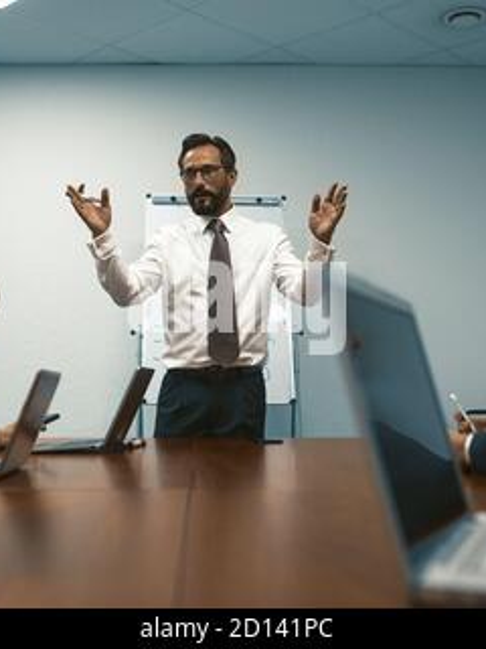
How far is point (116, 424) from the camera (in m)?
1.683
